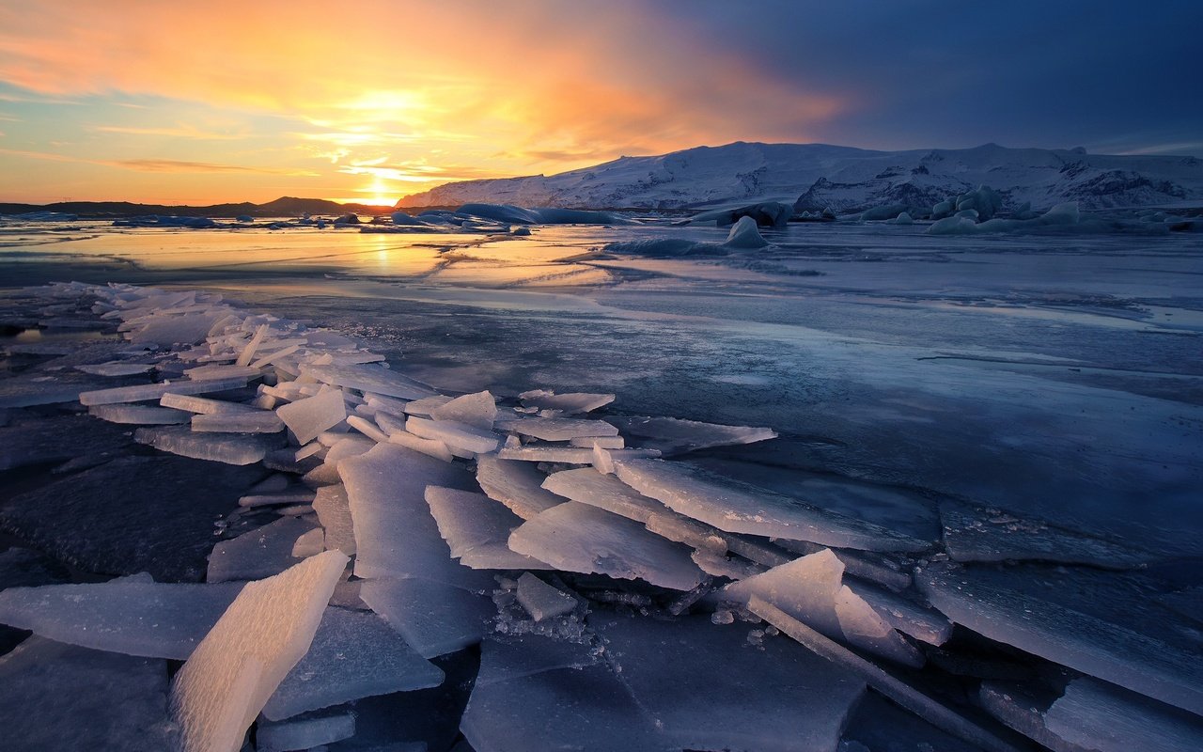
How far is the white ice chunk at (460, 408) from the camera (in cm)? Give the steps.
Edge pixels: (433, 410), (495, 422)
True size: about 17.9 cm
Size in pixels = sqrt((495 - 433)^2 + (422 - 410)^2) = 63 px
Focal length: about 620 px
Distance = focal length * true size / size in pixels = 620 * 17.9 / 63 = 176.2 cm
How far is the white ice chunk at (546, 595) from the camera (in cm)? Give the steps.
Edge pixels: (517, 580), (573, 611)
True size: about 10.8 cm
Size in pixels = sqrt((573 - 517)^2 + (611 - 580)^2) = 64 px
Distance = focal length * true size / size in pixels = 620 * 10.8 / 64 = 104.6 cm
